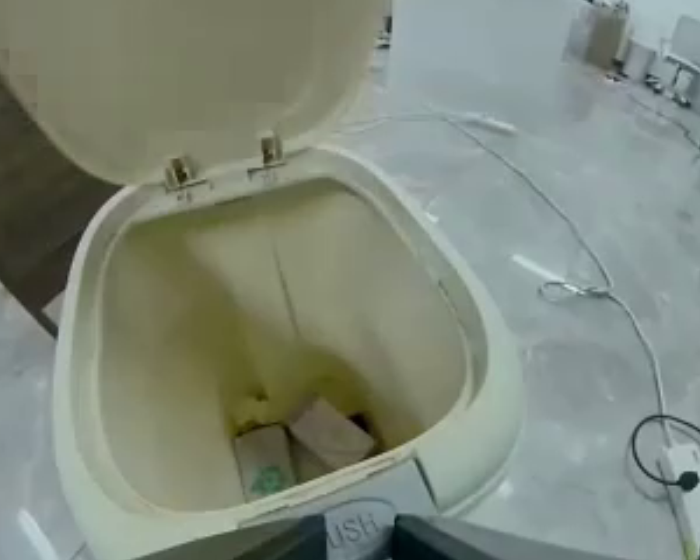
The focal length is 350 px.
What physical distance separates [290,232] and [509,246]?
0.684 meters

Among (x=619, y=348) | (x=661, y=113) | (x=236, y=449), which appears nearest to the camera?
(x=236, y=449)

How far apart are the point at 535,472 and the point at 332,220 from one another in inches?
18.72

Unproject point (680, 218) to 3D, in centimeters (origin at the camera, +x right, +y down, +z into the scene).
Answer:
(118.0, -27.8, 99.5)

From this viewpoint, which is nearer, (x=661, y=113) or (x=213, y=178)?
(x=213, y=178)

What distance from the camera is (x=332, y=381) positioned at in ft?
1.359

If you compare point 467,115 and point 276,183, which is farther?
point 467,115

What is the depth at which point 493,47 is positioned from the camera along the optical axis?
4.023 feet

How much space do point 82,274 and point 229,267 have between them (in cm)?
12.5

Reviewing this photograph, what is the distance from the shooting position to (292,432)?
1.354 feet

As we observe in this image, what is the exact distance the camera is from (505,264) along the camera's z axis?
2.514ft

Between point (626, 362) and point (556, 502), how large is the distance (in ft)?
1.136

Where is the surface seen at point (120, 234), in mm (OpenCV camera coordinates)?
(-156, -35, 222)

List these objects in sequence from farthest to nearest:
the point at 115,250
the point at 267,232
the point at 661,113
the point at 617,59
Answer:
the point at 617,59 → the point at 661,113 → the point at 267,232 → the point at 115,250

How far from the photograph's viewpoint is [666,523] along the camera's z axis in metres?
0.352

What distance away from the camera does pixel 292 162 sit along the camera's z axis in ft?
0.832

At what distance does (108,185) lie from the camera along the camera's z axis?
1.816ft

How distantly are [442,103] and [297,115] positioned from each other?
1.478 m

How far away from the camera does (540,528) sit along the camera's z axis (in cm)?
38.1

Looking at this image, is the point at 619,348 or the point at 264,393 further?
the point at 619,348

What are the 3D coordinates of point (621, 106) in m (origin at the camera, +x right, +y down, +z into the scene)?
(1.810, -1.272, 1.979)

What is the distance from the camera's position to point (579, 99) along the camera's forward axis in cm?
188.8

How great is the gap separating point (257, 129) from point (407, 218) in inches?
4.75
